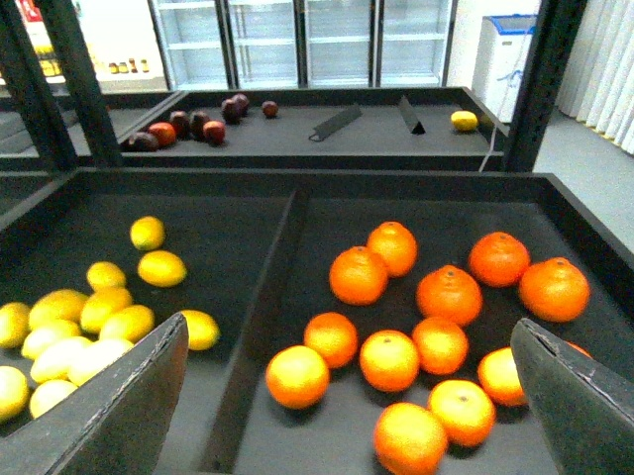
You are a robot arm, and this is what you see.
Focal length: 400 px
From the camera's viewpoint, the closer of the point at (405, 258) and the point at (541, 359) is the point at (541, 359).
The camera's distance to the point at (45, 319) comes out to 606 mm.
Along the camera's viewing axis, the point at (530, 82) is 825 mm out.
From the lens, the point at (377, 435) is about 427 mm away.
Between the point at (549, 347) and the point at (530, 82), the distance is 914 mm.
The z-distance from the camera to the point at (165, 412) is 86 mm.
